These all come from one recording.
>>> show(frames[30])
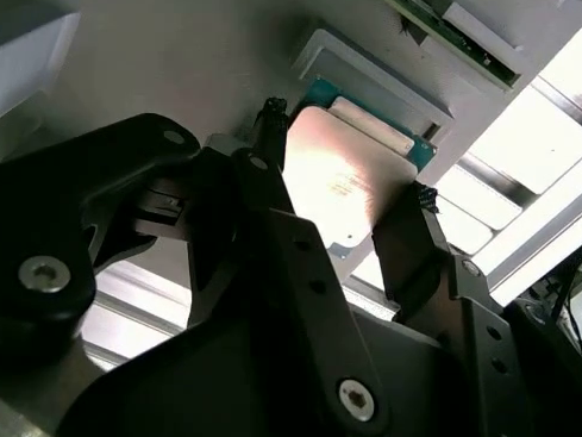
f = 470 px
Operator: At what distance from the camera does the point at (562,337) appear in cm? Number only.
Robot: 10.2
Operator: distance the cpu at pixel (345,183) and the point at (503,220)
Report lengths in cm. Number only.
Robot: 9.7
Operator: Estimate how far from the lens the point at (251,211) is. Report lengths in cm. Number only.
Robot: 9.2
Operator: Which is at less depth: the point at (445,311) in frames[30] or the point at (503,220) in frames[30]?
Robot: point at (445,311) in frames[30]
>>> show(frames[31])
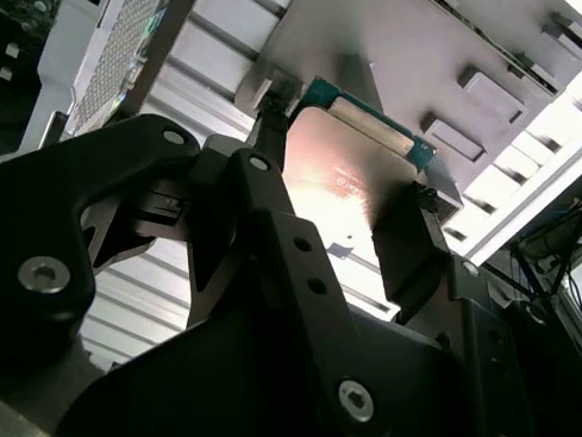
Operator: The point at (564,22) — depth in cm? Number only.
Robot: 32.6
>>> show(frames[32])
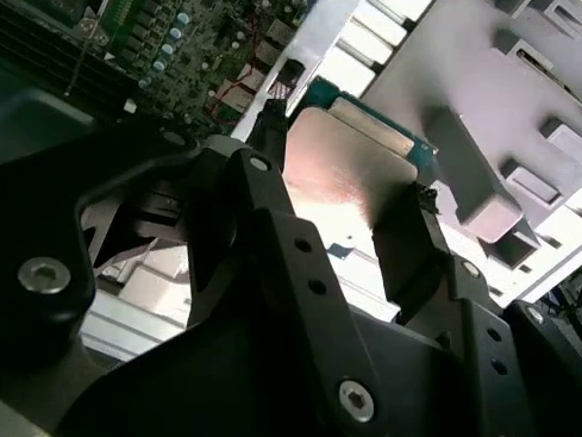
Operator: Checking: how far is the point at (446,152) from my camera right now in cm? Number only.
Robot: 35.2
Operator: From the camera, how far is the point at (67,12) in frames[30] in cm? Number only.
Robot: 15.3
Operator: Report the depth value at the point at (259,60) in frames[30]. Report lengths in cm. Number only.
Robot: 16.1
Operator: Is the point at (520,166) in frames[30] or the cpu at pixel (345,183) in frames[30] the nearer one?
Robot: cpu at pixel (345,183) in frames[30]
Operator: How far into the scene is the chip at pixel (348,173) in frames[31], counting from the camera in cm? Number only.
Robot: 14.4
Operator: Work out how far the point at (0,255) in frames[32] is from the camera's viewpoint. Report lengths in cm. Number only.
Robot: 6.4
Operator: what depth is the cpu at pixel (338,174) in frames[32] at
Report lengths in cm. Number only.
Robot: 14.5
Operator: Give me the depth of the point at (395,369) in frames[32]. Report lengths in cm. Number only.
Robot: 7.9
